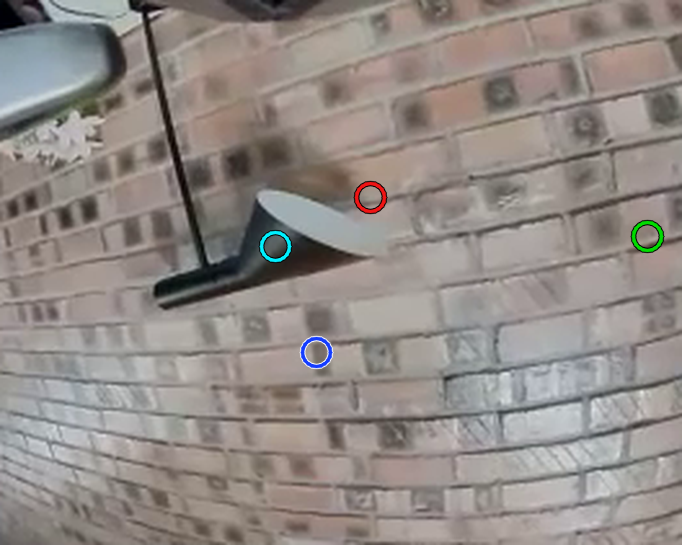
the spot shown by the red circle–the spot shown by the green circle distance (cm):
35
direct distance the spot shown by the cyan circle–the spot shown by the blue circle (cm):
22
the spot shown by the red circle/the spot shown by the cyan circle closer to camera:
spot shown by the cyan circle
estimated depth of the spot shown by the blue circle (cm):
55
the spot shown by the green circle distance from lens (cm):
42
